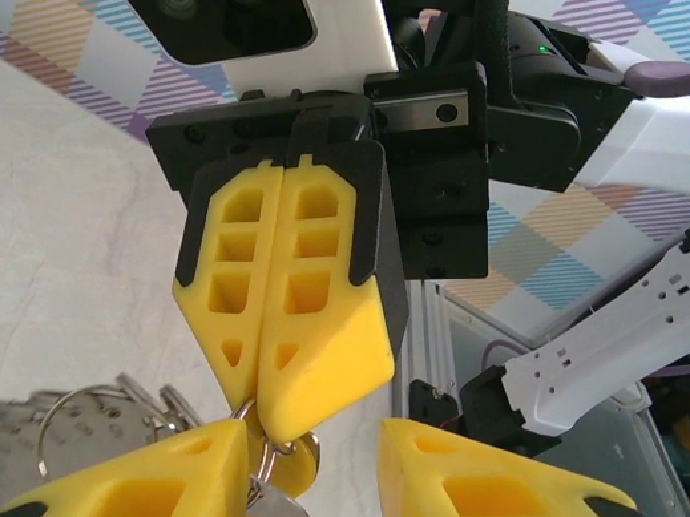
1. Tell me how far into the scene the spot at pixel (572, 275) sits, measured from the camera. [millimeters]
around 813 mm
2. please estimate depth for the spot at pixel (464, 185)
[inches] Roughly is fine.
around 6 in
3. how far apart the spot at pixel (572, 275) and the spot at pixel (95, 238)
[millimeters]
around 670 mm
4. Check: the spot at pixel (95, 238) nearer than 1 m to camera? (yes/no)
yes
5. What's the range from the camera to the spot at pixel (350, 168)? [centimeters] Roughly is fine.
around 13 cm
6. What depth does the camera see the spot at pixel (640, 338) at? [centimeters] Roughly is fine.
around 42 cm
